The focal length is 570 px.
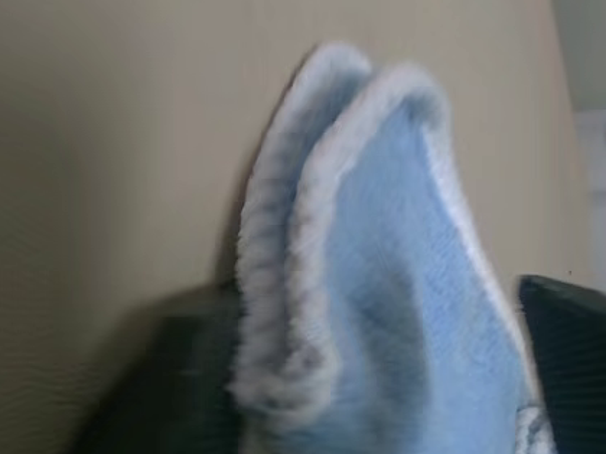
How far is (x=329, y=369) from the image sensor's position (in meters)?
0.08

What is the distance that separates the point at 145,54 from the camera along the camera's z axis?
0.267 ft

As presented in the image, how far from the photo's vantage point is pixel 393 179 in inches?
4.97

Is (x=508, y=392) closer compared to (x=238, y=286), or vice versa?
(x=238, y=286)

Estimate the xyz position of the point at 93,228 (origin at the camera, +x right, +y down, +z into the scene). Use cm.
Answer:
(-2.6, 0.0, 7.3)

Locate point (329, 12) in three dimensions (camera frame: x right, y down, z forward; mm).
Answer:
(6, -48, 128)

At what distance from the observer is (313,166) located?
0.10m

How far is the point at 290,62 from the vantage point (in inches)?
4.34

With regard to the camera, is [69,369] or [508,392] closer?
[69,369]

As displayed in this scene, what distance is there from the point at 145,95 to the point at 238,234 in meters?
0.03

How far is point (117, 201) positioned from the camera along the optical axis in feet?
0.25

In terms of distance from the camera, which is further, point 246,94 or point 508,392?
point 508,392

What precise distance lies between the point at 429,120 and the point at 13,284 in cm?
10.7

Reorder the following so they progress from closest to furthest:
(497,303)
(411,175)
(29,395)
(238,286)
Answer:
(29,395), (238,286), (411,175), (497,303)

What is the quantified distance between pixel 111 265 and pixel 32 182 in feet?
0.05

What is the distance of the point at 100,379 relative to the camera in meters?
0.07

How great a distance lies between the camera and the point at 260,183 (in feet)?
0.31

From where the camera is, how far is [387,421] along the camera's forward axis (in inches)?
4.07

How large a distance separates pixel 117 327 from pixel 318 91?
0.06 m

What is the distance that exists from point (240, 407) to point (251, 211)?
0.102 feet

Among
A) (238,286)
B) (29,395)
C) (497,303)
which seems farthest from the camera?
(497,303)

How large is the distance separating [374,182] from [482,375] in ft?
0.32

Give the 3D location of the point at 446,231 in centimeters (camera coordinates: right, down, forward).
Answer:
(4.1, 0.1, 16.0)
